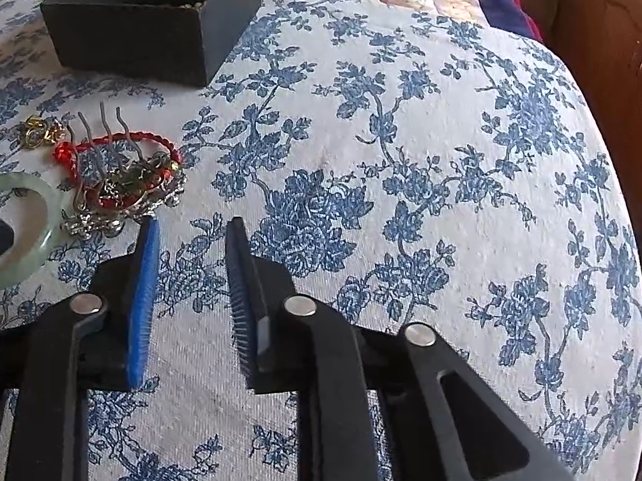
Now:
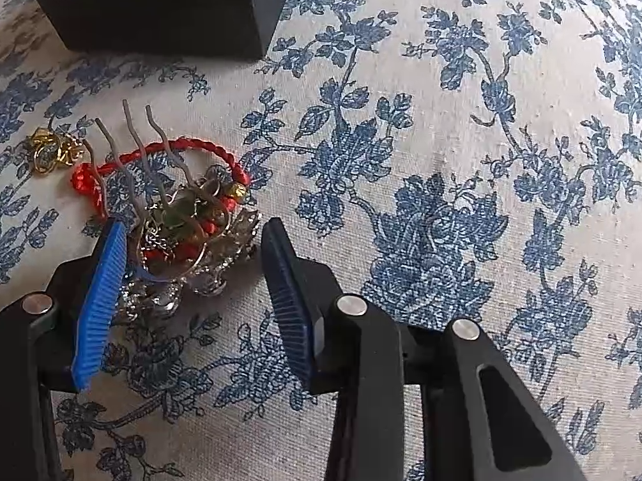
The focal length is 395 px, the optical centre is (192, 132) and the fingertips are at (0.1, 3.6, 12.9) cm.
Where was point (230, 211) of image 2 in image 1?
[165, 178]
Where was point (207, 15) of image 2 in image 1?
[169, 51]
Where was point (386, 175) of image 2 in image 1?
[281, 168]
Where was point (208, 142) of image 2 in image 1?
[158, 136]
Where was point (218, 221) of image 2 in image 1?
[156, 182]
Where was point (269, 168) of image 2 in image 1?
[197, 156]
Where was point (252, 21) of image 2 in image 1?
[201, 59]
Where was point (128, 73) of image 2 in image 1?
[105, 86]
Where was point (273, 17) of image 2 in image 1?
[219, 59]
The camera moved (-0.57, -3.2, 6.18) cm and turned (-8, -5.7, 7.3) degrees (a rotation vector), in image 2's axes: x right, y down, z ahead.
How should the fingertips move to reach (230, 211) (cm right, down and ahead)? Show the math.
Same point in image 1: (165, 178)
Lens distortion: small
With the camera's turn undone = (165, 178) rotated by (8, 5.7, -7.3) degrees = (207, 123)
Disparity in y = 123 - 211 = -88 px
Pixels from centre = 123 - 132 = -9 px
Depth = (focal length × move down - pixels from centre × move ahead) / disparity = (395 × (-3.2) - (-9) × 6.18) / (-88) = (-1264 - (-55.62)) / (-88) = -1208.38 / (-88) = 13.7 cm
Right of the camera = (x - centre x) × depth / focal length = (230 - 192) × 13.7 / 395 = 1.3 cm
Down from the camera = (y - centre y) × depth / focal length = (211 - 132) × 13.7 / 395 = 2.7 cm
From the fingertips = (right, down, depth) - fingertips = (1.3, 2.7, 13.7) - (0.1, 3.6, 12.9) = (1.2, -0.9, 0.8) cm
If I closed now, would that point be between the fingertips? maybe
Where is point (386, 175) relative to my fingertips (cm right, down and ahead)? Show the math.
Same point in image 1: (281, 168)
Lens distortion: large, but it mostly cancels out here
With the camera's turn undone = (281, 168) rotated by (8, 5.7, -7.3) degrees = (324, 99)
Disparity in y = 99 - 175 = -76 px
Pixels from centre = 99 - 132 = -33 px
Depth = (focal length × move down - pixels from centre × move ahead) / disparity = (395 × (-3.2) - (-33) × 6.18) / (-76) = (-1264 - (-203.94)) / (-76) = -1060.06 / (-76) = 13.9 cm
Right of the camera ≈ 7.5 cm
Down from the camera ≈ 1.7 cm
From the fingertips = (right, down, depth) - fingertips = (7.5, 1.7, 13.9) - (0.1, 3.6, 12.9) = (7.4, -1.9, 1.0) cm
If I closed now, would that point be between the fingertips? no
